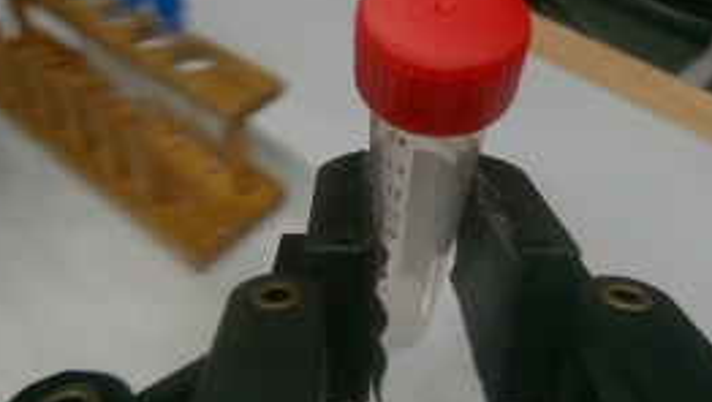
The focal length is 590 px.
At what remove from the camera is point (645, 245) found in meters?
0.335

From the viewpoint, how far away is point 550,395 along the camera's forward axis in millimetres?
81

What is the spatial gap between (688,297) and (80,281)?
31.3cm

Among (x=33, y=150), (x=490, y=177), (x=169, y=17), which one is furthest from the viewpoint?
(x=33, y=150)

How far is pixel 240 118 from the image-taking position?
0.264m

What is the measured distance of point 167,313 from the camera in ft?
0.937

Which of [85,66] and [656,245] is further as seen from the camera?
[85,66]

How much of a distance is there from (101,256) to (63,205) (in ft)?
0.151

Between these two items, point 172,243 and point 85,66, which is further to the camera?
point 85,66

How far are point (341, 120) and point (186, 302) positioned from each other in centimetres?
16.2

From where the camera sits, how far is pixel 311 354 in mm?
62

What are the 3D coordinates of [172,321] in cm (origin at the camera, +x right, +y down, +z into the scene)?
(-8.7, 5.7, 28.3)

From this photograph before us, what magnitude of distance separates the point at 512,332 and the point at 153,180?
10.17 inches

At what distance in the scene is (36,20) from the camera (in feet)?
1.450

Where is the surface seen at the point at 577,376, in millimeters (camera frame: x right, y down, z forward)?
(27, 22, 74)

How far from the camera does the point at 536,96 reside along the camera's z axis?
16.75 inches

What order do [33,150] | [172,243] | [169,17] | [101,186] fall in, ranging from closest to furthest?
[169,17] < [172,243] < [101,186] < [33,150]

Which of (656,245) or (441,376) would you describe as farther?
(656,245)

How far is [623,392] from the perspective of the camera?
57 millimetres

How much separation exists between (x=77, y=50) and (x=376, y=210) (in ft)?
1.349

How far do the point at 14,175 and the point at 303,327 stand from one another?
13.18 inches

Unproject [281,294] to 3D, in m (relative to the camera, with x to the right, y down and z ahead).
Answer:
(-0.009, 0.011, 0.073)

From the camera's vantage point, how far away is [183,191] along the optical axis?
320 mm
